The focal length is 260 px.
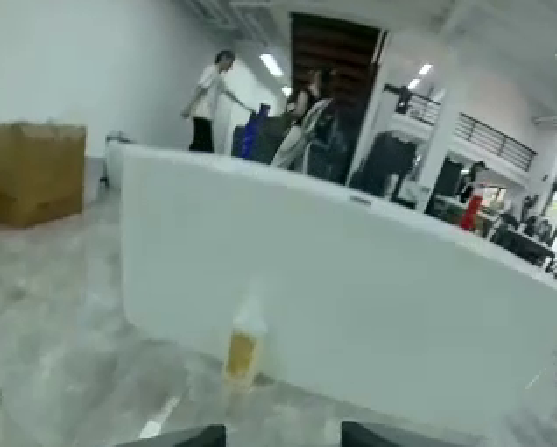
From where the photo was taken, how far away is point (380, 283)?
0.575 m

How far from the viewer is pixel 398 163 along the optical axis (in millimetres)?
3218

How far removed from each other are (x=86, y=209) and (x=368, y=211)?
7.277 ft

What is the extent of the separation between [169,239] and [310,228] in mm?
380

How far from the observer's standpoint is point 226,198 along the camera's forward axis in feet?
2.056

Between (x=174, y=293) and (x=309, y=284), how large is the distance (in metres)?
0.399

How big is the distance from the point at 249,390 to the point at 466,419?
0.717 metres

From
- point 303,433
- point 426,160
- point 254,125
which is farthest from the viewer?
point 426,160

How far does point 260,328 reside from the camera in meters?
0.613

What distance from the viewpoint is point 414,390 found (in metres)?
0.602

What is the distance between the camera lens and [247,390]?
650 mm

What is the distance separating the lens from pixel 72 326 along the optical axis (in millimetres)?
723

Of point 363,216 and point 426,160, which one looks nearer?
point 363,216

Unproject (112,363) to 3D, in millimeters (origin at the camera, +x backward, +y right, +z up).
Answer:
(-625, -494, -382)

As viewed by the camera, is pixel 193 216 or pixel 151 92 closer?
pixel 193 216

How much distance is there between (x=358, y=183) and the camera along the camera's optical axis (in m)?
3.590

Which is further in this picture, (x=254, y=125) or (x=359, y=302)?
(x=254, y=125)

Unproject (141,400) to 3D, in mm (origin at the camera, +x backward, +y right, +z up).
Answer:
(-535, -367, -435)

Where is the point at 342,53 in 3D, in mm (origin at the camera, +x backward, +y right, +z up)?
(-3706, 888, 2519)

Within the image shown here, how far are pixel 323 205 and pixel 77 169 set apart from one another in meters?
1.918

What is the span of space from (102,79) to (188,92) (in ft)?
5.275

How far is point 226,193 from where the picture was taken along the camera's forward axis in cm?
62.4

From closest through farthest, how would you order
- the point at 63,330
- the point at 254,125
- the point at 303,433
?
the point at 303,433, the point at 63,330, the point at 254,125
